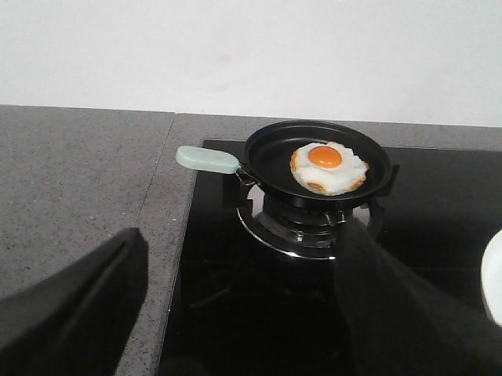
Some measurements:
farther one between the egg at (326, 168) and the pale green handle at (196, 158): egg
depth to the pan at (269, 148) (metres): 0.48
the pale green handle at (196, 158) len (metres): 0.06
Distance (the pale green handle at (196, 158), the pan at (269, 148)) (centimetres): 13
